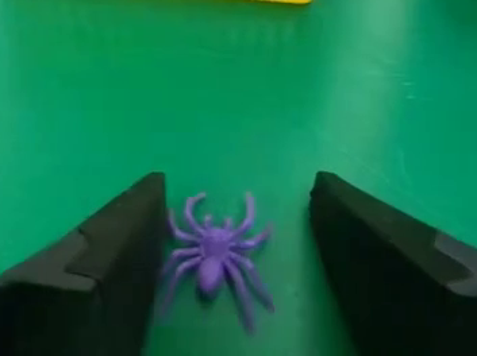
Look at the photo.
**Question:** What's the depth of the purple spider at pixel 218,255 in this frame? No need to be exact.
**Answer:** around 10 cm

